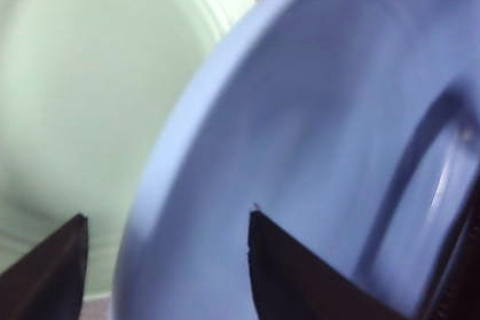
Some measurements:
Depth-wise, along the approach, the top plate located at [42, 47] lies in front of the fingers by 15.0cm.
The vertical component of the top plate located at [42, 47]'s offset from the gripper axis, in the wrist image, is 0.5cm up.
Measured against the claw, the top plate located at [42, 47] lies left.
